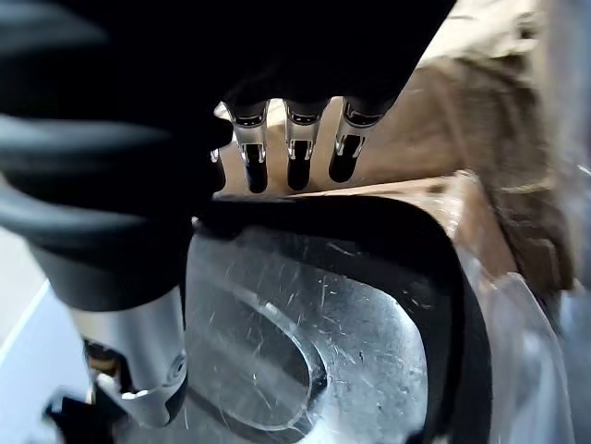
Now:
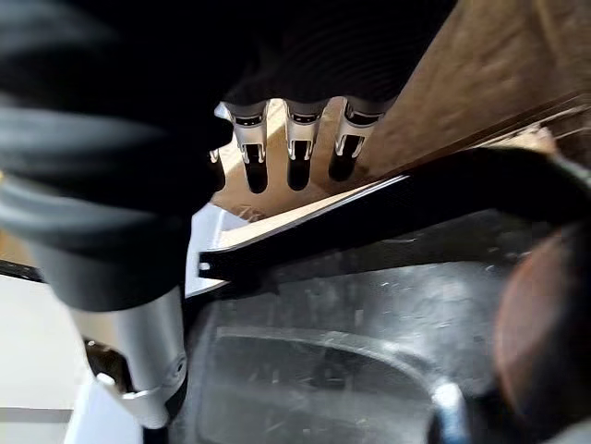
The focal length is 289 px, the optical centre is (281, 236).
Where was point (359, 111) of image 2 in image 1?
on the gripper
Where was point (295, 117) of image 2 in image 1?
on the gripper
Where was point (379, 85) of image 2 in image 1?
on the gripper
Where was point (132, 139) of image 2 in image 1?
on the gripper
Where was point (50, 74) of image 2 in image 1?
on the gripper
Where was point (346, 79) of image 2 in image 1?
on the gripper
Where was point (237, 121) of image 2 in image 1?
on the gripper
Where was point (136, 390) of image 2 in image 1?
on the gripper
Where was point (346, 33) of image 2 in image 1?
on the gripper
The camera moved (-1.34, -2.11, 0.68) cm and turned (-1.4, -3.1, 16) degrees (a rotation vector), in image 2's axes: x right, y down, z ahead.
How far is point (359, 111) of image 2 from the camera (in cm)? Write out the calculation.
Same point in image 1: it moves with the camera, so can't triangulate
Depth ~ 10.7 cm
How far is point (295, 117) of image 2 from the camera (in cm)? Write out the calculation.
Same point in image 1: it moves with the camera, so can't triangulate
Depth ~ 13.2 cm
